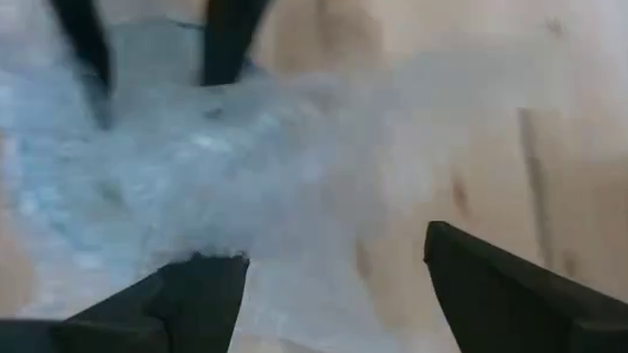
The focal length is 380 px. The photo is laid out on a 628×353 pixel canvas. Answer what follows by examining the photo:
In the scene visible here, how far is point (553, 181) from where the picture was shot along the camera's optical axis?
263 millimetres

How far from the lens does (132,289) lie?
6.5 cm

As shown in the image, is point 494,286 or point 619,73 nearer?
point 494,286

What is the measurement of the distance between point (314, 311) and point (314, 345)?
19 mm

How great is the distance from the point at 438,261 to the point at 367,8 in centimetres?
22.0

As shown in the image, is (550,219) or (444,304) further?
(550,219)

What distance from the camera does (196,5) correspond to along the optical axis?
251mm

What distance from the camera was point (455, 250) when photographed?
9.0cm

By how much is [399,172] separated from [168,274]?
199 millimetres

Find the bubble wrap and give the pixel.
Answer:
(193,181)

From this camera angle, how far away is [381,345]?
0.231 metres

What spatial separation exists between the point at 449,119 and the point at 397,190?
0.062 metres

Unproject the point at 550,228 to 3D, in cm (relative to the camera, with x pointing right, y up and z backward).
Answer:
(15.6, -3.4, -25.8)

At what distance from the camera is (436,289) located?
0.101 meters

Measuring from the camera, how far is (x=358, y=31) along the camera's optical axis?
26.5 cm

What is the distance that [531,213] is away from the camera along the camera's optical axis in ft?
0.846

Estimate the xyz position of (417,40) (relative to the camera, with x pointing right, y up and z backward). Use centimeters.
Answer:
(7.2, 9.5, -26.9)

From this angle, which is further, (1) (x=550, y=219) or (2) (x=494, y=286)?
(1) (x=550, y=219)
